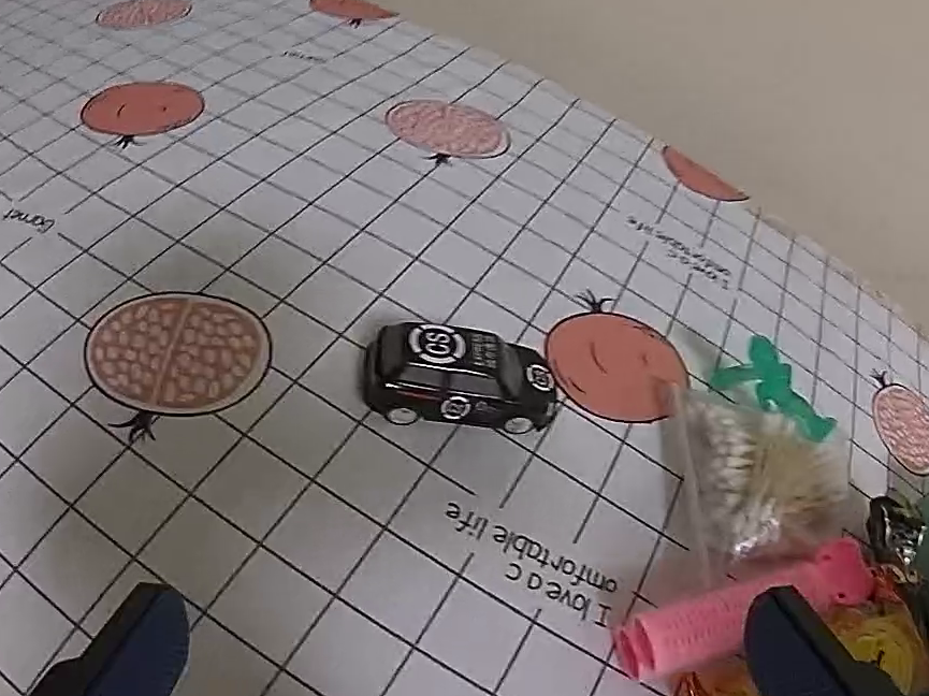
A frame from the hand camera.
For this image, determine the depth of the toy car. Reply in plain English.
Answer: About 0.223 m.
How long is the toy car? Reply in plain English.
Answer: It's 0.071 m long.
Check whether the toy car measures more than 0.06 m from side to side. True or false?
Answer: false
